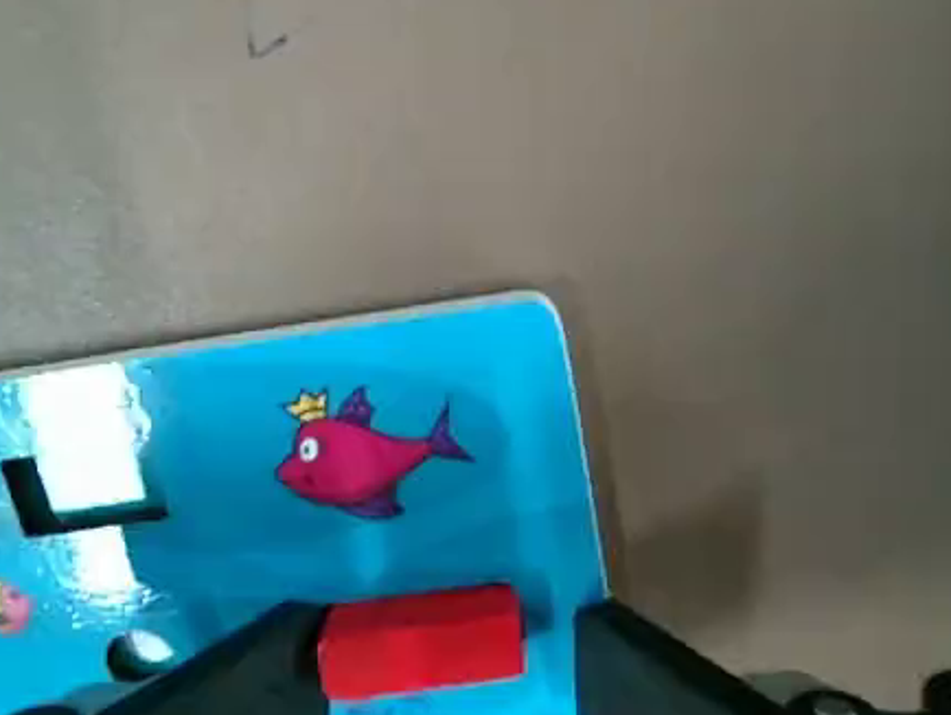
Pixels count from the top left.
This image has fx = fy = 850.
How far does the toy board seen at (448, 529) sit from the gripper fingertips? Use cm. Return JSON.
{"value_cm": 2.3}
